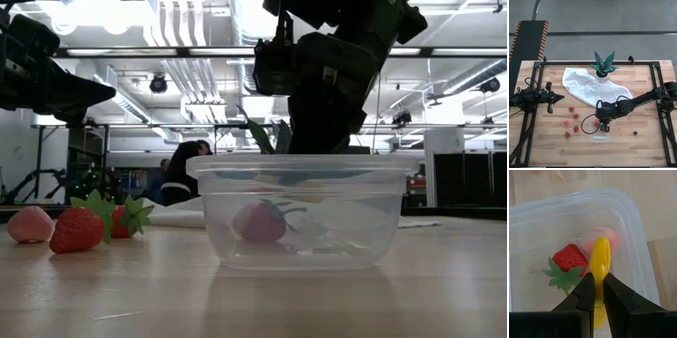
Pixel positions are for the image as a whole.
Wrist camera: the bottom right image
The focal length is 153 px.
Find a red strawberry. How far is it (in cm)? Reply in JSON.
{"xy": [569, 259], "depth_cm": 12.6}
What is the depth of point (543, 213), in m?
0.15
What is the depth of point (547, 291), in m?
0.16
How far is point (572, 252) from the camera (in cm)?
12.8
